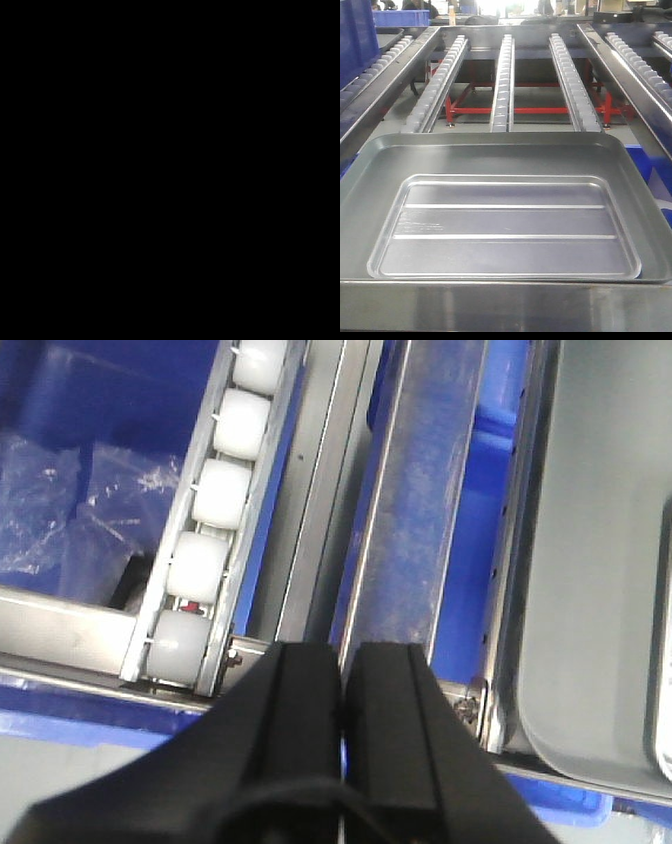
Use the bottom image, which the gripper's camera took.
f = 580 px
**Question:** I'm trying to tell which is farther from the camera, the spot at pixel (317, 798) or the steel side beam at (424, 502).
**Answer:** steel side beam at (424, 502)

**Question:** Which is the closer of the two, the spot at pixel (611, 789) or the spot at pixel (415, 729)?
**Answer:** spot at pixel (415, 729)

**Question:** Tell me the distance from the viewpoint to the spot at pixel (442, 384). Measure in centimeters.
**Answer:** 28.6

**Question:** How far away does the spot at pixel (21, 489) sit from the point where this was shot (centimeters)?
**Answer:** 71.8

